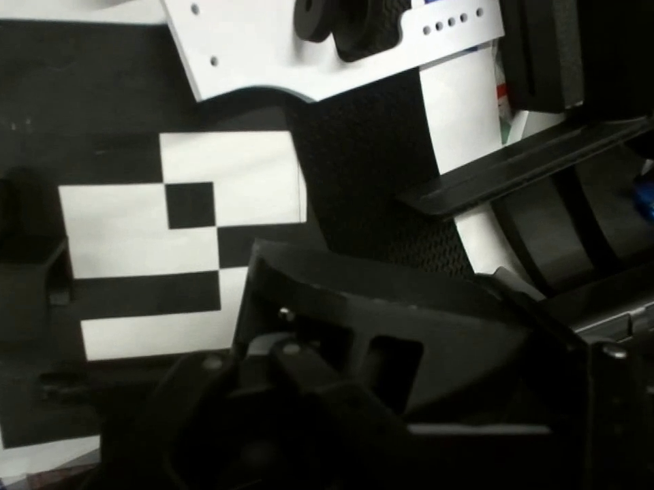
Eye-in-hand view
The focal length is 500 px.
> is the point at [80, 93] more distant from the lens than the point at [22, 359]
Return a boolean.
False
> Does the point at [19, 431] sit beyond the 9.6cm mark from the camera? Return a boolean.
True
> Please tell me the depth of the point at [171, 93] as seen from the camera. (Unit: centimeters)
Close to 20.4cm.
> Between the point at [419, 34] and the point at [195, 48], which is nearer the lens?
The point at [195, 48], it seems.
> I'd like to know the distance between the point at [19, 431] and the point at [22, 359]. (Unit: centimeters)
Best guess: 3.8cm.
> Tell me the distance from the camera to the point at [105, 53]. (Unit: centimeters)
Somewhere near 19.3cm.
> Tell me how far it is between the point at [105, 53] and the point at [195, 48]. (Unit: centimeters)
It's about 4.3cm.
